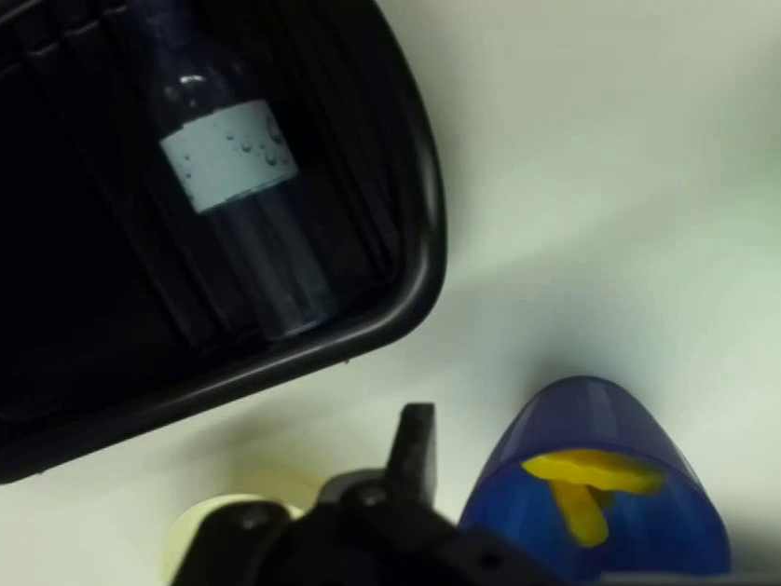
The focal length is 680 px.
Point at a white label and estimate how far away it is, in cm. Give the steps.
Location: (231, 153)
Opposite edges: (177, 177), (281, 131)
Apparent span = sqrt((281 - 177)^2 + (177 - 131)^2) = 114 px
Real span ≈ 3.6 cm
Distance = focal length * real span / apparent span = 680 * 3.6 / 114 = 21.5 cm
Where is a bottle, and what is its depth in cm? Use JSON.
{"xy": [267, 252], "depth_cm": 23.0}
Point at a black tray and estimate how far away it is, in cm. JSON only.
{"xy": [7, 261], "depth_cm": 27.2}
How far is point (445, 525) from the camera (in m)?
0.10
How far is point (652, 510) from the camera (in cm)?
23.6
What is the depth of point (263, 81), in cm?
23.5
